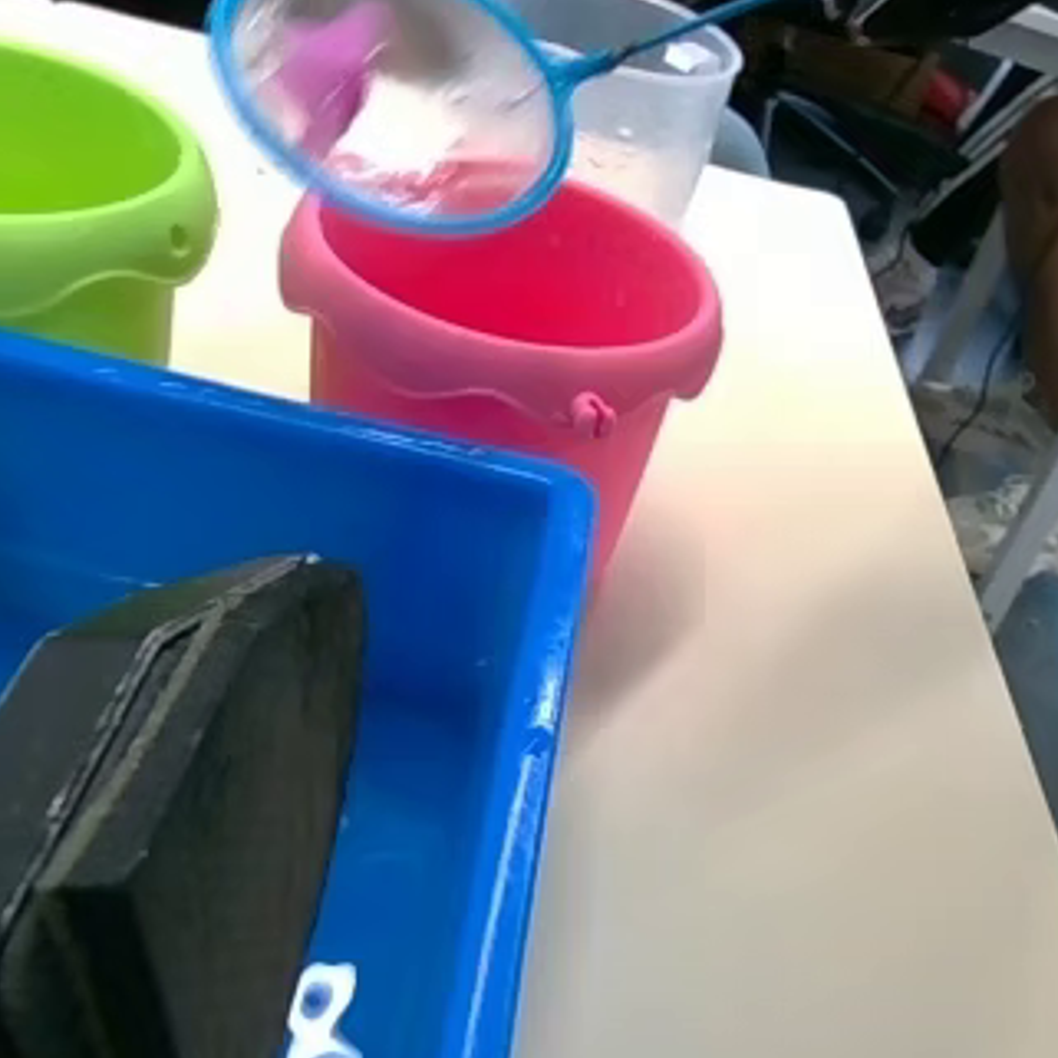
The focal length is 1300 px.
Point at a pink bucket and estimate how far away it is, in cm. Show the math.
Location: (585, 364)
Endpoints: (304, 199), (660, 418)
Span in the image = sqrt((660 - 304)^2 + (418 - 199)^2) = 418 px
Actual span: about 9.5 cm
Distance from the camera = focal length * actual span / span in the image = 1300 * 9.5 / 418 = 29.5 cm
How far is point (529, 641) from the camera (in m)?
0.24
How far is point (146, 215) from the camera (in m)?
0.28
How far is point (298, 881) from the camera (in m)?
0.08
